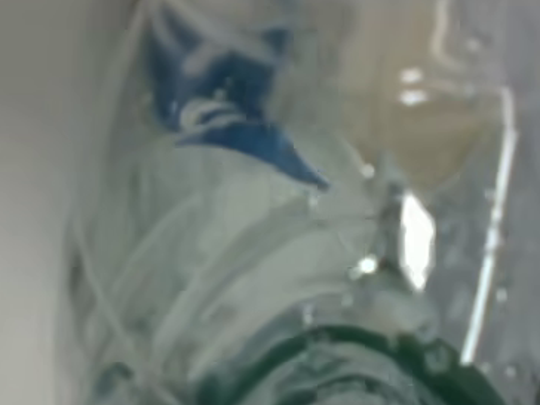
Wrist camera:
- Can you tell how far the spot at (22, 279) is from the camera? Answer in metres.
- 0.256 m
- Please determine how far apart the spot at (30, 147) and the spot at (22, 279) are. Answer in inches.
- 1.5 in
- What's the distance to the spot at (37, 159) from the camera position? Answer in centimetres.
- 25.7 cm
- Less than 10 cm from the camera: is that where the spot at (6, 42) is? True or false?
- false
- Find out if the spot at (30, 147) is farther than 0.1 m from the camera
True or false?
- true
